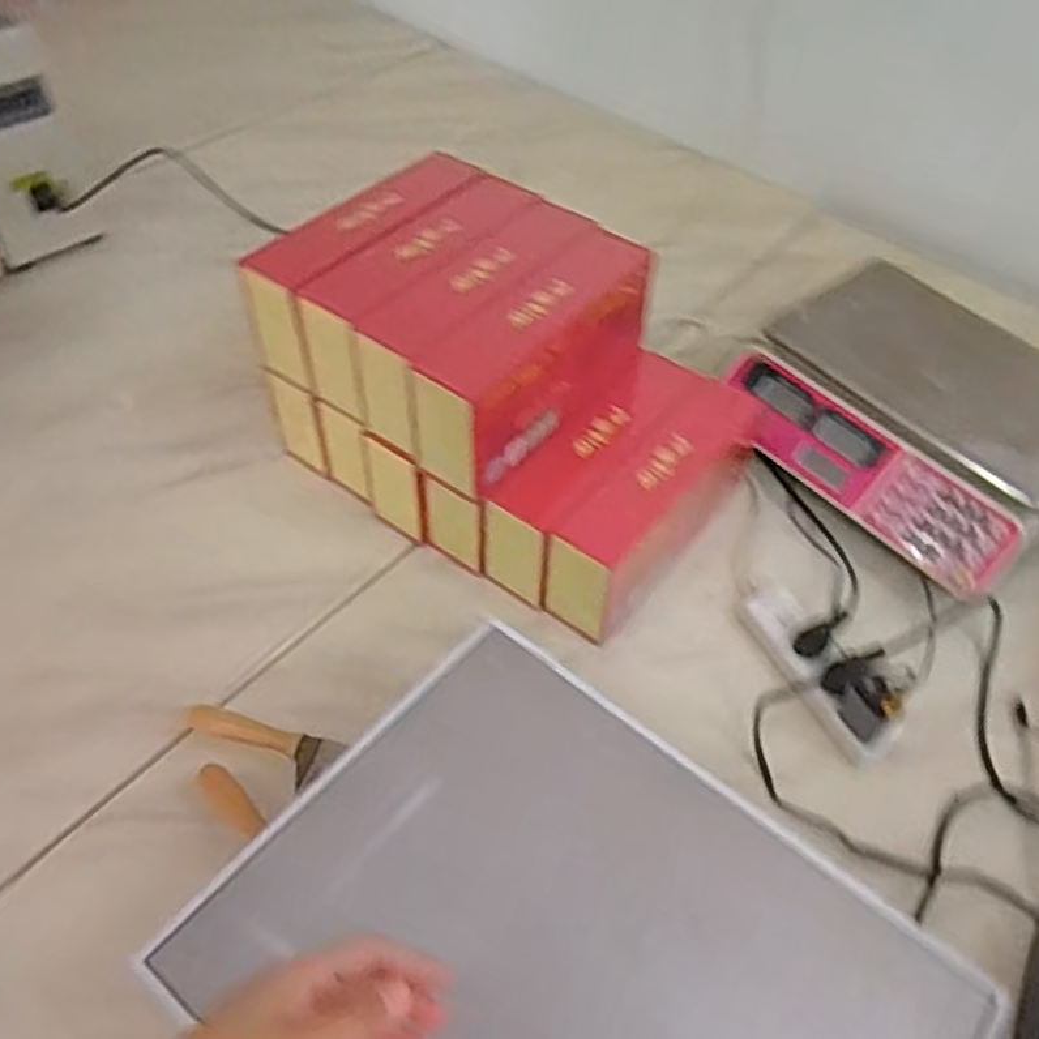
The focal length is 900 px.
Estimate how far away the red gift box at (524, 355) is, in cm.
79.9
